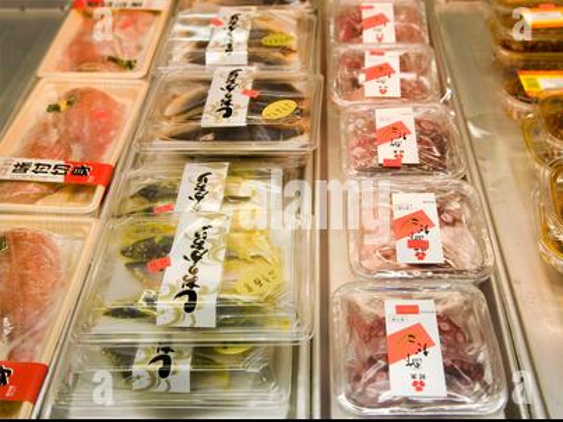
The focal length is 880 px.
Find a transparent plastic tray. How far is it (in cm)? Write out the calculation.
Pixel: (240, 288)
Edges: (84, 291), (310, 285)
Span in pixels = √((310 − 84)² + (291 − 285)²) = 226 px
Real span ≈ 20.9 cm
Depth = focal length × real span ÷ span in pixels = 880 × 20.9 ÷ 226 = 81.4 cm
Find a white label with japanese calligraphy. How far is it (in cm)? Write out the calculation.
Pixel: (193, 271)
Edges: (180, 326), (208, 213)
Span in pixels = √((208 − 180)² + (326 − 213)²) = 116 px
Real span ≈ 10.7 cm
Depth = focal length × real span ÷ span in pixels = 880 × 10.7 ÷ 116 = 81.2 cm
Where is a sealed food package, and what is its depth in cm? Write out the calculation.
Pixel: (169, 380)
Edges: (52, 386), (289, 372)
Span in pixels = √((289 − 52)² + (386 − 372)²) = 237 px
Real span ≈ 21.2 cm
Depth = focal length × real span ÷ span in pixels = 880 × 21.2 ÷ 237 = 78.7 cm
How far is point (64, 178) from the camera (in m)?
0.936
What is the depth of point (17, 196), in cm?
93.0
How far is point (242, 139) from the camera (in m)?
0.960
